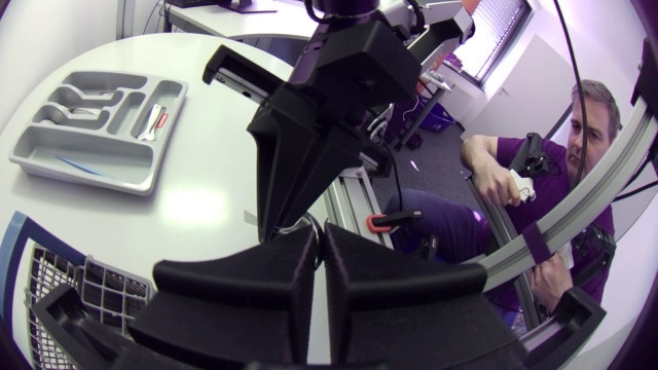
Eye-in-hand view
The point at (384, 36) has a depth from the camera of 4.1 inches.
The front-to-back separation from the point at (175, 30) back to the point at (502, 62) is 58.3 inches.
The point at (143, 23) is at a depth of 31.8 inches.
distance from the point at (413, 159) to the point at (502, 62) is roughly 102.8 inches
